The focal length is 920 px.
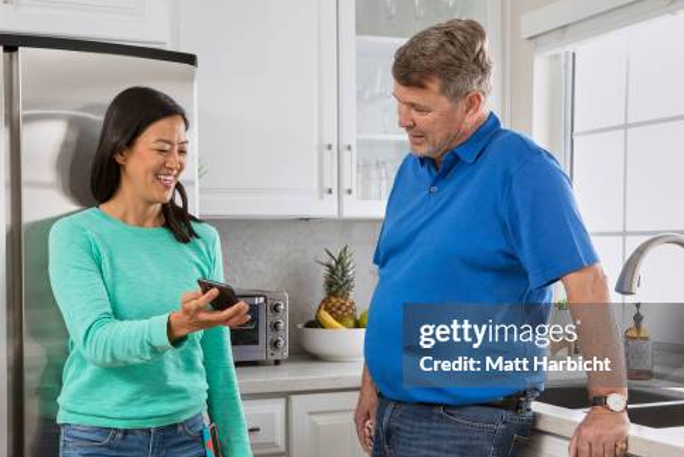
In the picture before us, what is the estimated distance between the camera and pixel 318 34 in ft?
9.83

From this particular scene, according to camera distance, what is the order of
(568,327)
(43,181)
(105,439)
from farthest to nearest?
1. (568,327)
2. (43,181)
3. (105,439)

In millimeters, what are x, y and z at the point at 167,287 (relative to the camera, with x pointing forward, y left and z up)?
(1766, 336, -114)

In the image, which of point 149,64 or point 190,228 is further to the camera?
point 149,64

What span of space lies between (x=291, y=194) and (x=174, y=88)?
28.7 inches

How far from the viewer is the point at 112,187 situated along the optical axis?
1.87 meters

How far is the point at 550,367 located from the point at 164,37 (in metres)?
1.43

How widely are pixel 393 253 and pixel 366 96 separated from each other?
1.34m

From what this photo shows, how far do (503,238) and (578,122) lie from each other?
5.01 ft

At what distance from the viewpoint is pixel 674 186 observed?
8.91 ft

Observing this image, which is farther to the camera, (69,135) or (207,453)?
(69,135)

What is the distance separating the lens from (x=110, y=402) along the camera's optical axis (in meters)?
1.69

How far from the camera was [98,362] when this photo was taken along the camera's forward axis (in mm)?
1622

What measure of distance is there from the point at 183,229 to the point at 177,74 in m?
0.62

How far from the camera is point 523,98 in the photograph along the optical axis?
319 cm

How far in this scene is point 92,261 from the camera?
171cm

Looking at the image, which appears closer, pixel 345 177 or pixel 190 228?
pixel 190 228

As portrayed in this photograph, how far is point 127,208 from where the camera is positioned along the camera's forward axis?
72.1 inches

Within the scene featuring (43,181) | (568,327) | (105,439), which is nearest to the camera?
(105,439)

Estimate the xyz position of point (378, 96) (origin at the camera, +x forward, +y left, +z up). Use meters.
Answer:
(3.17, -0.12, 0.45)

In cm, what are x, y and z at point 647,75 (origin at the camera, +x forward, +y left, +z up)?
(281, -93, 46)

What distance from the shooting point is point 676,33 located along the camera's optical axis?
8.87 ft

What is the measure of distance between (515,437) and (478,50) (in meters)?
0.76
